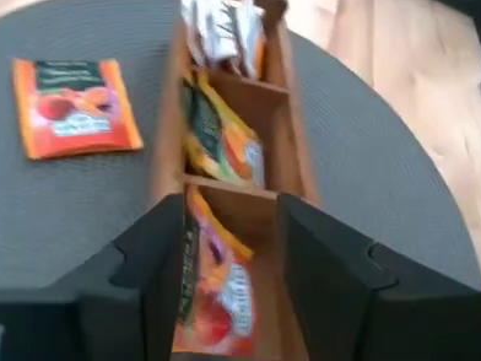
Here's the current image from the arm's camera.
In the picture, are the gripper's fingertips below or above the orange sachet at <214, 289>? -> Above
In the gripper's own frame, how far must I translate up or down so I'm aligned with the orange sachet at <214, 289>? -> Down by 0.059 m
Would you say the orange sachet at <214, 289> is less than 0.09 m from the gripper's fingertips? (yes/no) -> Yes
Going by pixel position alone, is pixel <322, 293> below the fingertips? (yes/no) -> Yes
